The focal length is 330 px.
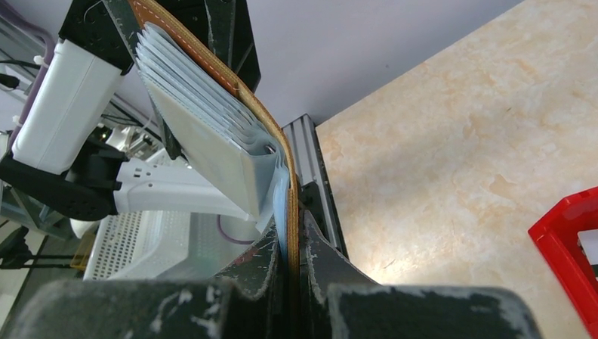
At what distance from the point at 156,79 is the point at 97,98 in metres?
0.250

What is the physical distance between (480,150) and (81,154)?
0.551 metres

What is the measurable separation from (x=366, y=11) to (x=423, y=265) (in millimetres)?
466

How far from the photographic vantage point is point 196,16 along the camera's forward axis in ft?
0.639

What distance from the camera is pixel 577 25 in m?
0.501

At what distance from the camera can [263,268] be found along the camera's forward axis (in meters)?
0.082

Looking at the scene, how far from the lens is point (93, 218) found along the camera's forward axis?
42.3cm

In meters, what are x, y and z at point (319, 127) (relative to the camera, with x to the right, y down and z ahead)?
(0.047, -0.094, 0.737)

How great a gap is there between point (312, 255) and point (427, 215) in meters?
0.433

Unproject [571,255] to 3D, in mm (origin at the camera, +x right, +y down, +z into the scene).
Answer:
(288, 90, 335)

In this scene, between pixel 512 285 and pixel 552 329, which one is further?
pixel 512 285

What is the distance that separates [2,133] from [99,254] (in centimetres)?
35.9

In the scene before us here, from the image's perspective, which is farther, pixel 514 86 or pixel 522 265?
pixel 514 86

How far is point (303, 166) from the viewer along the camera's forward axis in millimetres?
691

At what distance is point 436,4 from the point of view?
0.617 meters

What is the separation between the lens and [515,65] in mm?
528

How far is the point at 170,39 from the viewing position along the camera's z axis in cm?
11.7

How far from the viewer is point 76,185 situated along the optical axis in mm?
392

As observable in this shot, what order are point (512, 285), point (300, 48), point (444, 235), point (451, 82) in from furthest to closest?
point (300, 48)
point (451, 82)
point (444, 235)
point (512, 285)

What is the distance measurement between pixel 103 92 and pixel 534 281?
504 millimetres

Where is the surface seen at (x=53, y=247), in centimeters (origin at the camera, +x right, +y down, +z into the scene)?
(-243.6, 77.5, 322.9)

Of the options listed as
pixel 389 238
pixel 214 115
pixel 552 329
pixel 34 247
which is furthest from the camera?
pixel 34 247

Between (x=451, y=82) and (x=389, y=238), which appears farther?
(x=451, y=82)
